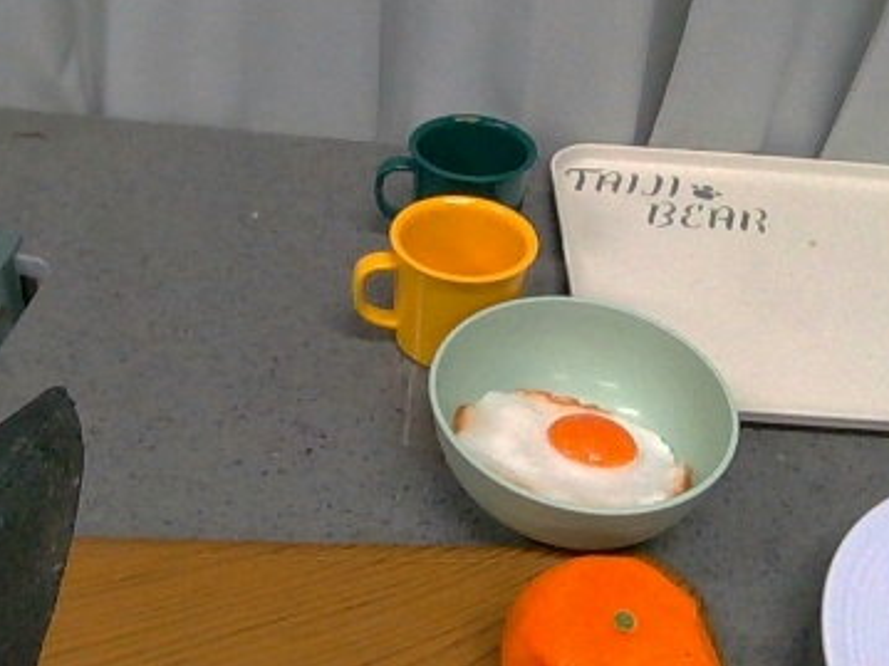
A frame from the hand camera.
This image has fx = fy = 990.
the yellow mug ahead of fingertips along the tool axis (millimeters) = 322
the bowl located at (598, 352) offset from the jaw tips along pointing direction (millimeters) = 309
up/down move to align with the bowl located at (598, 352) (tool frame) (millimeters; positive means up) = -218
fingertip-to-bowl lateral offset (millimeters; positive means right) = 89
